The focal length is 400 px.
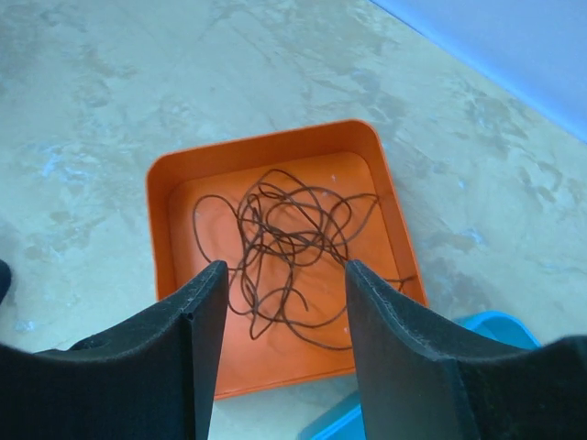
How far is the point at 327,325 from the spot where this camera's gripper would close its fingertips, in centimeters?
18.5

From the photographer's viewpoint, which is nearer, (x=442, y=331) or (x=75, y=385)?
(x=75, y=385)

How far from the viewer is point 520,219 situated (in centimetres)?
34.6

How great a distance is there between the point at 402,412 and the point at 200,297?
2.18 inches

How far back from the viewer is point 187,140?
0.377m

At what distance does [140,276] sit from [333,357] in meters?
0.175

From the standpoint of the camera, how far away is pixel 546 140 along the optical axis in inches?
14.50

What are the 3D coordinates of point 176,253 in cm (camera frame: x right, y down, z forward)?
(-10.1, 2.9, 34.1)

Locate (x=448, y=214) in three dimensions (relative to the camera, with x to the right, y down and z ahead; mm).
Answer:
(136, -4, 349)

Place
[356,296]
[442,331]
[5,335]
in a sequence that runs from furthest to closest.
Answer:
[5,335], [356,296], [442,331]

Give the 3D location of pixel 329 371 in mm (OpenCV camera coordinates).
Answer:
(28, 118, 308)

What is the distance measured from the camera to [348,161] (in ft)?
1.191

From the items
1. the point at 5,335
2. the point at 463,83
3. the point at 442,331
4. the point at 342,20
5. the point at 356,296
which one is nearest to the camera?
the point at 442,331

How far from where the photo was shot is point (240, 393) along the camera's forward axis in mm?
301

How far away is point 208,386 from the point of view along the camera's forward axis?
110 mm

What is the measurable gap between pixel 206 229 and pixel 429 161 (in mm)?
210

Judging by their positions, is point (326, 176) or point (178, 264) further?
point (326, 176)

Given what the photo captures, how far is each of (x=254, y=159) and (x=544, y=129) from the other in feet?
0.890

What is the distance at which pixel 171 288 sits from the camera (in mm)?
319

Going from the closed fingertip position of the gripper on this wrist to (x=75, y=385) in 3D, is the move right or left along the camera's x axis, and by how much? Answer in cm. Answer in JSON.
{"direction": "left", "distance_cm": 2.3}

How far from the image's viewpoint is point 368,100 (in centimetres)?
38.6

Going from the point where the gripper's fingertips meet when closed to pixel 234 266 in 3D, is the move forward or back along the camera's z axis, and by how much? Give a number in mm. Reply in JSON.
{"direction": "forward", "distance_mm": 187}

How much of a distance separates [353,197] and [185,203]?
14.9cm

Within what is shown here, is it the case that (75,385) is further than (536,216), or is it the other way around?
(536,216)

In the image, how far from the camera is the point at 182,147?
1.231 ft

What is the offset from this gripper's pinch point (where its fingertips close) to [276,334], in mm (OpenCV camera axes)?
(-11, 74, 169)

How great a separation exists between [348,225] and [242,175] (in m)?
0.104
